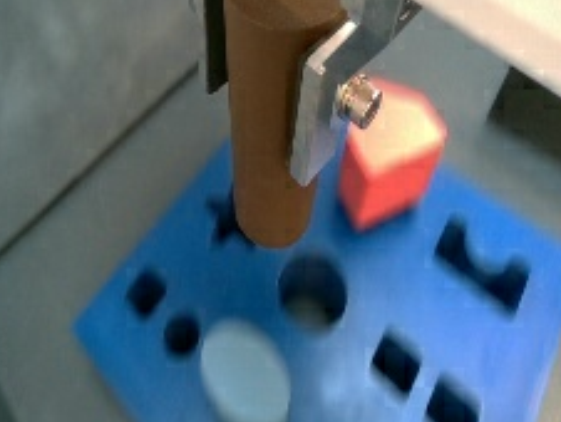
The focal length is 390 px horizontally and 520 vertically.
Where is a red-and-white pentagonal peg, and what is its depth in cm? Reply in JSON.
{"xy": [393, 157], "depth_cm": 22.2}
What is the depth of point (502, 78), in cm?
38.6
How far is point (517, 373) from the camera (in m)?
0.212
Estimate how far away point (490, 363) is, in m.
0.216
